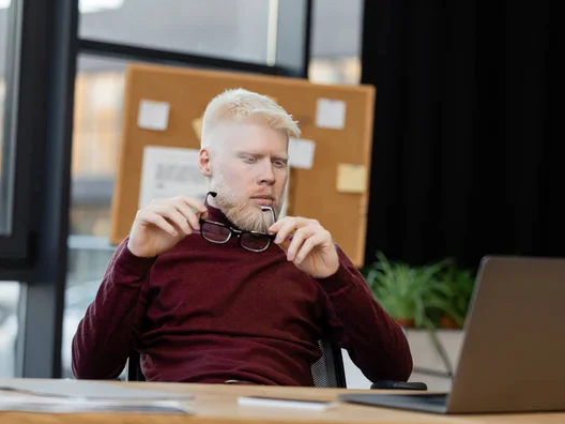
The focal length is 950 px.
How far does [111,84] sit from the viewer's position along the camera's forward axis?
4000 mm

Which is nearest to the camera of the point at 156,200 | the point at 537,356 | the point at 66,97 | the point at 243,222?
the point at 537,356

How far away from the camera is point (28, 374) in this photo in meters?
3.67

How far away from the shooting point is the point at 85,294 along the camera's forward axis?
383 cm

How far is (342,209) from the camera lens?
376 centimetres

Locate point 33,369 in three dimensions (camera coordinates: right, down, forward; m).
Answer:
(-0.95, 0.60, 3.64)

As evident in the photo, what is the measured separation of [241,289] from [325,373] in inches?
10.3

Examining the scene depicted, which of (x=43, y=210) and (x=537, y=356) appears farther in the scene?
(x=43, y=210)

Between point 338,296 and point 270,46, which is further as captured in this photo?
point 270,46

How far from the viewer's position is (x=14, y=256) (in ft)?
11.8

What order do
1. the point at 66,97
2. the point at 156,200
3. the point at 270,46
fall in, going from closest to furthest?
the point at 156,200, the point at 66,97, the point at 270,46

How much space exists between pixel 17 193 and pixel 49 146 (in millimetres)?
219

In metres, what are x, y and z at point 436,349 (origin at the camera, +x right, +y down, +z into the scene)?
(0.63, 0.56, 3.89)

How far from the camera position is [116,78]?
401cm

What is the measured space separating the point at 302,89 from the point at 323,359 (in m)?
1.87

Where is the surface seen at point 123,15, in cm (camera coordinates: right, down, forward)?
(-66, -82, 395)

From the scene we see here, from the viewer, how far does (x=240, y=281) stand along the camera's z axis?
1954mm

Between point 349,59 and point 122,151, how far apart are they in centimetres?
137

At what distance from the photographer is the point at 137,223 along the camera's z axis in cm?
160

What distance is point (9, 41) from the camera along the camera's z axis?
370cm

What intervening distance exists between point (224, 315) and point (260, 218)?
0.71 ft

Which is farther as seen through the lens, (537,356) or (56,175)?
(56,175)

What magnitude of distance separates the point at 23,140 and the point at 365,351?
217 centimetres
